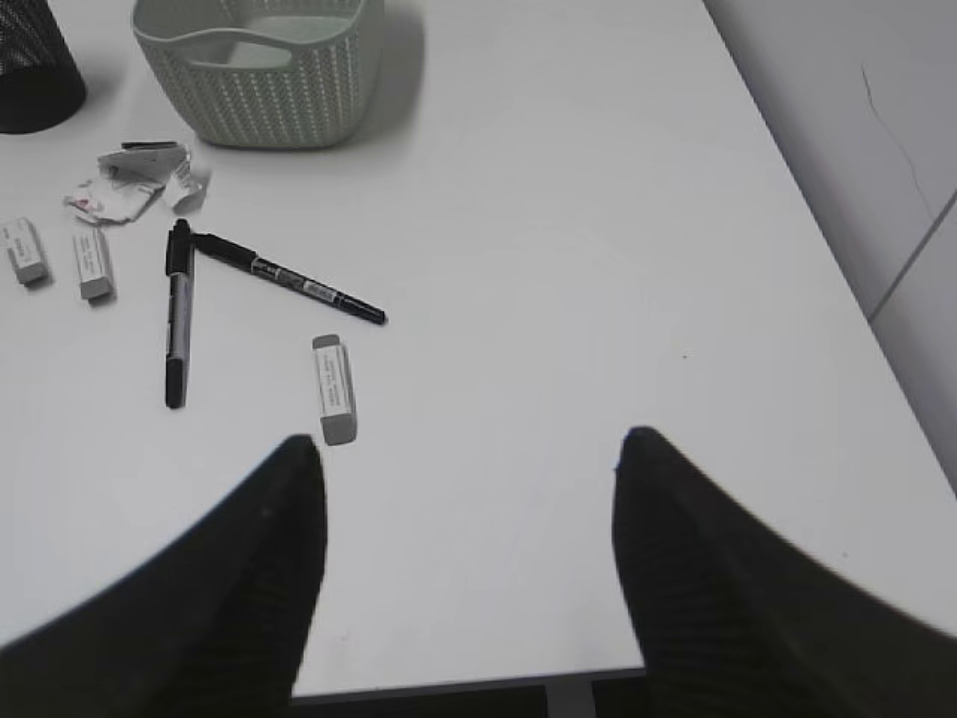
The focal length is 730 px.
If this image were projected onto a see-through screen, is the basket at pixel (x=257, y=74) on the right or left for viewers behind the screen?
Right
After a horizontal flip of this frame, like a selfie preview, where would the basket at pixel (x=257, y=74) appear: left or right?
Right
